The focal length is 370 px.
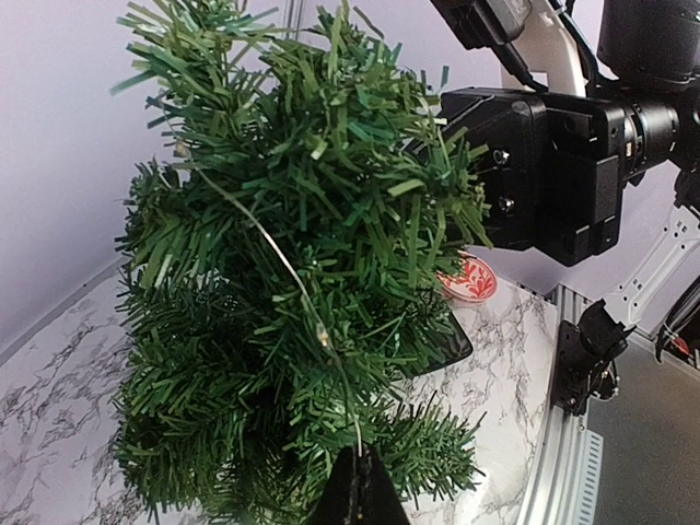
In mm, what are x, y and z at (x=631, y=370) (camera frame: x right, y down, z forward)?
(547, 200, 576)

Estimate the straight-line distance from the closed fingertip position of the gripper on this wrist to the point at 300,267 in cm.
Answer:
5.9

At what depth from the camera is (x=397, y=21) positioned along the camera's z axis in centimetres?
59.0

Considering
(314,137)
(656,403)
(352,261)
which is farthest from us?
(656,403)

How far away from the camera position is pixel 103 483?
30.5cm

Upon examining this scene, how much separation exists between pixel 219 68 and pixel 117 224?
22.94 inches

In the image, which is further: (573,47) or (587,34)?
(587,34)

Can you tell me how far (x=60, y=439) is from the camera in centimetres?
32.2

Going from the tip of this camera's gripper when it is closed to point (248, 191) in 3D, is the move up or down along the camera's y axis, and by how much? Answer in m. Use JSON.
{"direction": "up", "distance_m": 0.075}

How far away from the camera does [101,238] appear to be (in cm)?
51.5

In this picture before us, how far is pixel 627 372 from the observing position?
571mm

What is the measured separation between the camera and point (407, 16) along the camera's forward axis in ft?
1.89

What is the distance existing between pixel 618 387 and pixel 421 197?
0.68 metres

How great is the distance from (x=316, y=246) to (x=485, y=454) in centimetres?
44.4

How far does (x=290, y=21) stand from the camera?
652 millimetres

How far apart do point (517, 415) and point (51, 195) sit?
746 mm

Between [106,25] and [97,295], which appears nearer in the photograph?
[106,25]

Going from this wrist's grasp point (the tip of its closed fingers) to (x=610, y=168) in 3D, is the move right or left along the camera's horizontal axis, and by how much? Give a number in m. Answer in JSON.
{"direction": "right", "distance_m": 0.096}

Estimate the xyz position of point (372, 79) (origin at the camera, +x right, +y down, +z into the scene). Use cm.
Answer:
(0.4, -5.2, 9.1)

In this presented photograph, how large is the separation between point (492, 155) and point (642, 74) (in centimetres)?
10.6

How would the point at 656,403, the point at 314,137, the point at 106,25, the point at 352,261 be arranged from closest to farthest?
the point at 314,137
the point at 352,261
the point at 106,25
the point at 656,403

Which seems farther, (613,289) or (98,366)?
(613,289)

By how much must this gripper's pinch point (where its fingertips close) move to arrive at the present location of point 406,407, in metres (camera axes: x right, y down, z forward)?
(0.065, 0.129, 0.371)

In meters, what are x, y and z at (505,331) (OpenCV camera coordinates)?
(0.256, 0.107, 0.594)

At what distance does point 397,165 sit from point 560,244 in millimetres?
85

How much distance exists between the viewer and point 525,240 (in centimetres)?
15.1

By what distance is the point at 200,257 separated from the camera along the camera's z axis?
0.11 metres
